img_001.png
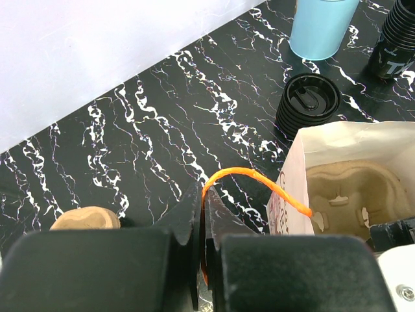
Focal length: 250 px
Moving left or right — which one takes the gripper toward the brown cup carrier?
Left
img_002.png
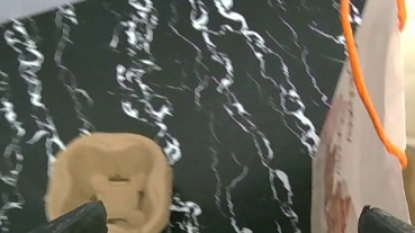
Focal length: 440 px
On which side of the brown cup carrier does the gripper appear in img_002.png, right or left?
Right
